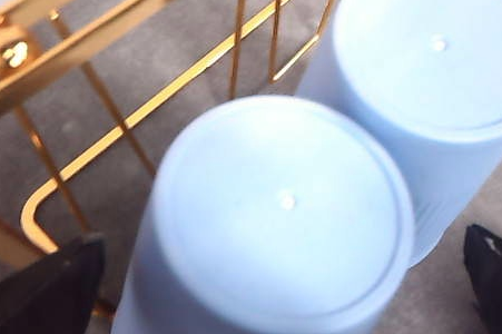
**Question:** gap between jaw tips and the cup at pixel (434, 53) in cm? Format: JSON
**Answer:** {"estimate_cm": 5.9}

